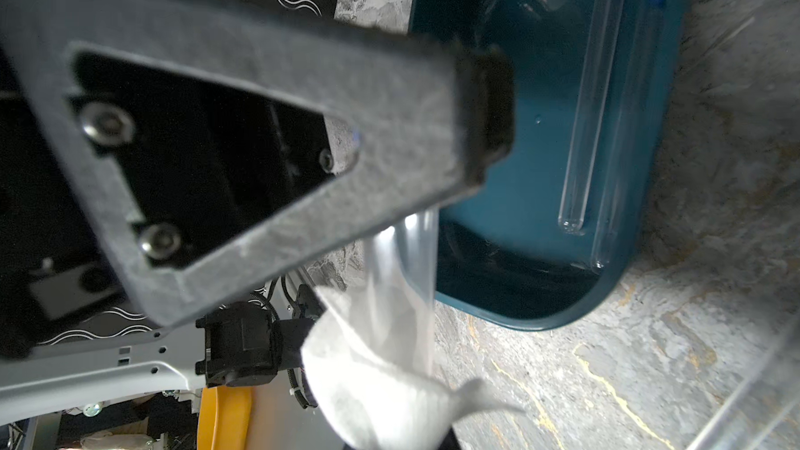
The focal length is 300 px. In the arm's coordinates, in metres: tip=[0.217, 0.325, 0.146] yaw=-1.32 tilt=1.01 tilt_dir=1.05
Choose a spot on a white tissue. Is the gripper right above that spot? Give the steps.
White tissue: pixel (389, 408)
Spot straight below the gripper: (578, 360)
Gap right in the image ≈ 0.016 m (measured parallel to the ground, though from here the point appears left of the landing spot)
Gap up in the image ≈ 0.009 m (measured parallel to the ground, though from here the point appears below the landing spot)
Image right, in the arm's axes = (cos(yaw), sin(yaw)) = (cos(-1.32), sin(-1.32)) = (0.248, -0.969)
Image up, in the arm's axes = (-sin(yaw), cos(yaw)) = (0.969, 0.248)
Move = gap right * image right + gap up * image up = 0.016 * (0.248, -0.969) + 0.009 * (0.969, 0.248) = (0.013, -0.013) m
Goal = tip + move = (0.217, 0.325) + (0.013, -0.013) = (0.230, 0.312) m
Length of the move = sqrt(0.013^2 + (-0.013)^2) = 0.018 m
Lined up (within 0.02 m)? 0.018 < 0.02, so yes
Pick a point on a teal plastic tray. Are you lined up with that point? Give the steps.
Teal plastic tray: pixel (537, 242)
Spot straight below the gripper: (578, 360)
Gap right in the image ≈ -0.018 m
Gap up in the image ≈ 0.071 m
Image right, in the arm's axes = (cos(yaw), sin(yaw)) = (cos(-1.32), sin(-1.32)) = (0.248, -0.969)
Image up, in the arm's axes = (-sin(yaw), cos(yaw)) = (0.969, 0.248)
Move = gap right * image right + gap up * image up = -0.018 * (0.248, -0.969) + 0.071 * (0.969, 0.248) = (0.064, 0.035) m
Goal = tip + move = (0.217, 0.325) + (0.064, 0.035) = (0.281, 0.360) m
Length of the move = sqrt(0.064^2 + 0.035^2) = 0.073 m
Lined up (within 0.02 m)? 0.073 >= 0.02, so no
